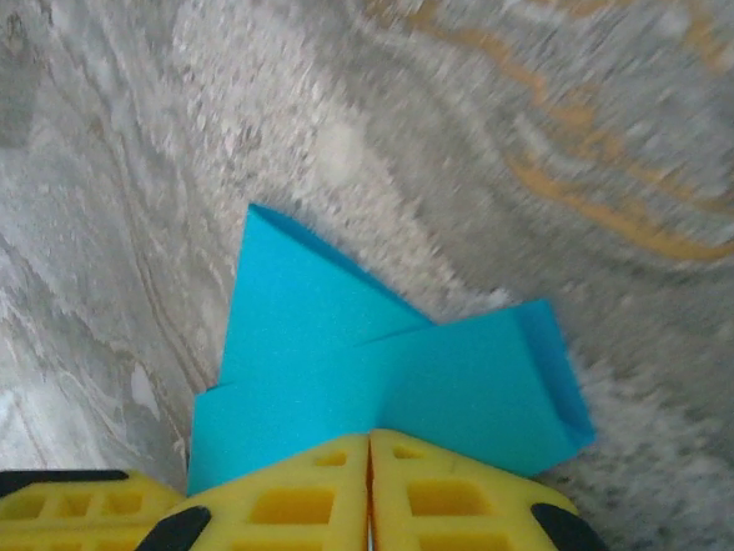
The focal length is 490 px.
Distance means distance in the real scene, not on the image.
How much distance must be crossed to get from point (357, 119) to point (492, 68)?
26 mm

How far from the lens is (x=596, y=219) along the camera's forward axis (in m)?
0.062

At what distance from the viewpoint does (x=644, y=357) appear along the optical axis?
0.199 ft

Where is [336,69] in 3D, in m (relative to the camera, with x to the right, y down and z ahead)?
(-0.005, -0.037, 0.086)

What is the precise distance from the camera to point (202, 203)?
0.124 meters

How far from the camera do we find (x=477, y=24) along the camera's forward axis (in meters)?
0.068

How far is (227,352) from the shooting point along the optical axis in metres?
0.120

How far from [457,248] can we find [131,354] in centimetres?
14.2

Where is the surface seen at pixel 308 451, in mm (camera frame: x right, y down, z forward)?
(-10, 29, 82)

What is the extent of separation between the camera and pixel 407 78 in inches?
3.03

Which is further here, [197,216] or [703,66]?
[197,216]

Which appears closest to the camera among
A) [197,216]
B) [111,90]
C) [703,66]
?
[703,66]

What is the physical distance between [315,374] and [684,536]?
0.213 ft

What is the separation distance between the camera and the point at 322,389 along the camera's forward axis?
9.9 centimetres

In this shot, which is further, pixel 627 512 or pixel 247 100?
pixel 247 100

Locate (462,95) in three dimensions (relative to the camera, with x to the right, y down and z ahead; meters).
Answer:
(0.014, -0.026, 0.071)

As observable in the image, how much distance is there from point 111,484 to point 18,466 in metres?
0.290

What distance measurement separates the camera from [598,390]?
65 millimetres

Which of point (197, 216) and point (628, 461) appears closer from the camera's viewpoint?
point (628, 461)

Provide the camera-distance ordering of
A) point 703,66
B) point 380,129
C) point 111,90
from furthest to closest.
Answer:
point 111,90 > point 380,129 > point 703,66

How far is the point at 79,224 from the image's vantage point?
18.7 centimetres

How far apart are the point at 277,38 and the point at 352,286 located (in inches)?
2.03

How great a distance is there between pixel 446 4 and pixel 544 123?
24mm
